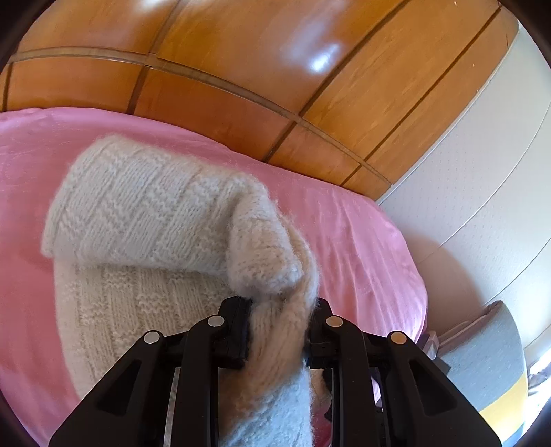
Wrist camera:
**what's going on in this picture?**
a black gripper is holding up a cream knitted piece of fabric over a pink-covered surface, with glossy brown wooden panels behind it.

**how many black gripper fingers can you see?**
there are two black gripper fingers.

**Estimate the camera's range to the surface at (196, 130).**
42 cm

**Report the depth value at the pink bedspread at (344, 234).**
50 cm

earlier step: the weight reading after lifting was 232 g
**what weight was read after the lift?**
the weight reading was 232 g.

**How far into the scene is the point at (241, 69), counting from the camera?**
34 cm

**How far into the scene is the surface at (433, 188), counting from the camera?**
82 cm

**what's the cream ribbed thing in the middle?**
a knitted piece of fabric

